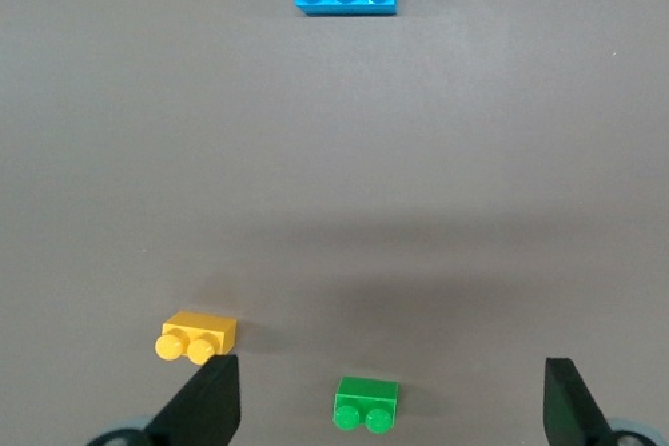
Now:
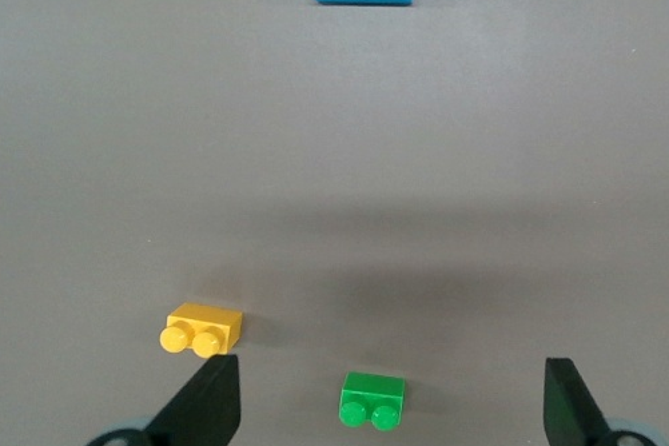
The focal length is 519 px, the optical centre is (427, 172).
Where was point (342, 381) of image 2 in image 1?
[336, 385]
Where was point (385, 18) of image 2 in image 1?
[371, 27]
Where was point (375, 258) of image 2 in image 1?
[367, 263]
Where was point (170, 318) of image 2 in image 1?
[165, 326]
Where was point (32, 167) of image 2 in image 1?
[29, 181]
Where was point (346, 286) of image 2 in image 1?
[338, 291]
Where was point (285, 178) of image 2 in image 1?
[276, 186]
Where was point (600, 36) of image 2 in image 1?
[581, 41]
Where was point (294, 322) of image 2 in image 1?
[288, 328]
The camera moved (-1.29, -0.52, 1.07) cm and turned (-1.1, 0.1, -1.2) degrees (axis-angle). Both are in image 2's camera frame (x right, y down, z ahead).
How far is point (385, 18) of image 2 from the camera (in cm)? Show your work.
Match in image 1: (371, 27)
Lens distortion: small
Without the rotation = (371, 27) rotated by (1.1, -0.1, 1.2) degrees = (373, 15)
Shift in x = 373 − 385 = -12 px
Pixels from centre = 373 − 427 = -54 px
Depth = (focal length × move right − pixels from centre × move ahead) / shift = (519 × (-1.29) − (-54) × 1.07) / (-12) = (-669.51 − (-57.78)) / (-12) = -611.73 / (-12) = 51.0 cm
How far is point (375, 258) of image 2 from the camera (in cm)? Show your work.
Match in image 1: (367, 263)
Lens distortion: small
Without the rotation = (367, 263) rotated by (1.1, -0.1, 1.2) degrees = (364, 252)
Shift in x = 364 − 375 = -11 px
Pixels from centre = 364 − 427 = -63 px
Depth = (focal length × move right − pixels from centre × move ahead) / shift = (519 × (-1.29) − (-63) × 1.07) / (-11) = (-669.51 − (-67.41)) / (-11) = -602.1 / (-11) = 54.7 cm
